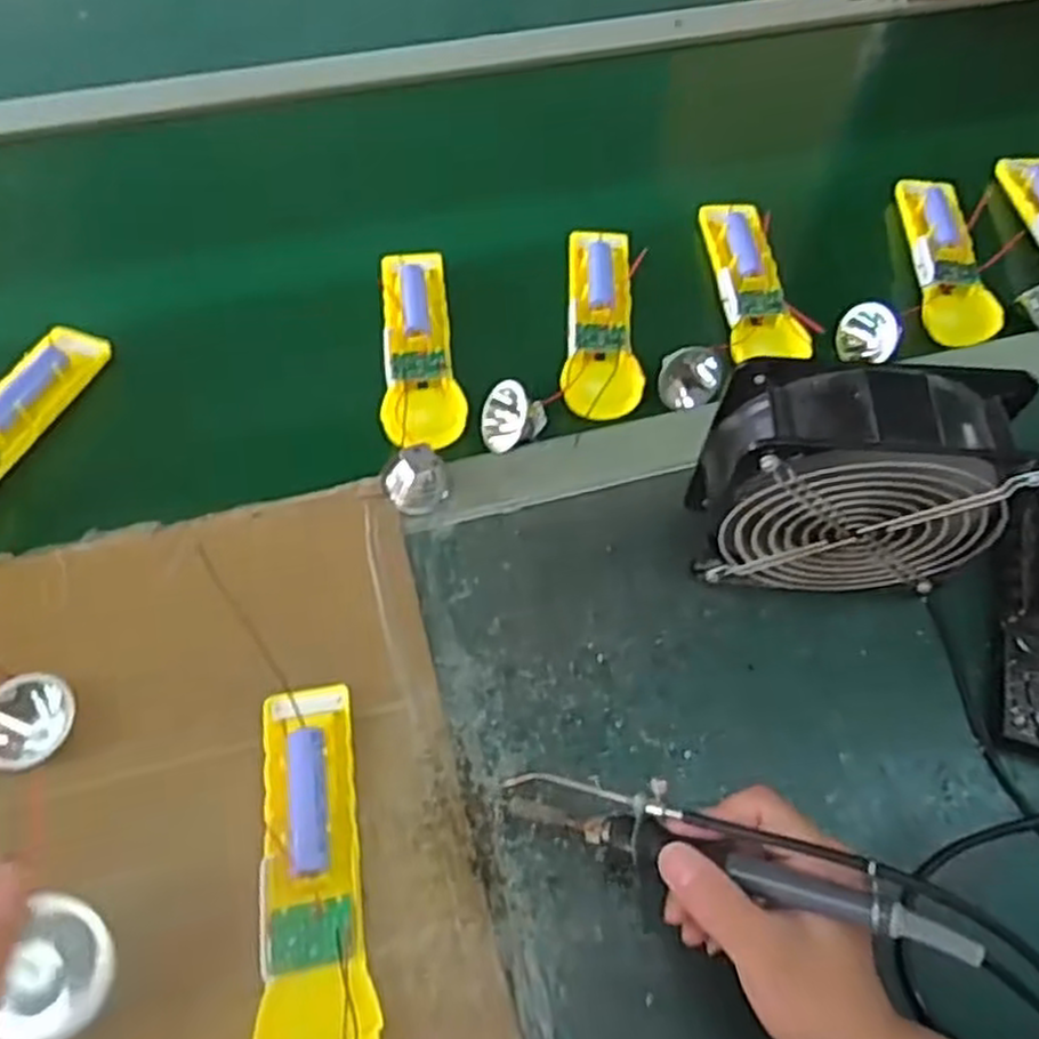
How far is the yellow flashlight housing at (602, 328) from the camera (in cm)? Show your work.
Edge pixels: (612, 233), (599, 424)
Real span ≈ 13.5 cm
Apparent span = √((612 − 599)² + (424 − 233)²) = 191 px
Focal length ≈ 870 px
Depth = focal length × real span / apparent span = 870 × 13.5 / 191 = 61.5 cm
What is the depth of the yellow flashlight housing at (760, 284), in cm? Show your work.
Edge pixels: (736, 203), (774, 358)
Real span ≈ 11.8 cm
Apparent span = √((774 − 736)² + (358 − 203)²) = 160 px
Depth = focal length × real span / apparent span = 870 × 11.8 / 160 = 64.2 cm
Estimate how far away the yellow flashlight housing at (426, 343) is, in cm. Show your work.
Edge pixels: (424, 253), (423, 447)
Real span ≈ 13.2 cm
Apparent span = √((424 − 423)² + (447 − 253)²) = 194 px
Depth = focal length × real span / apparent span = 870 × 13.2 / 194 = 59.2 cm
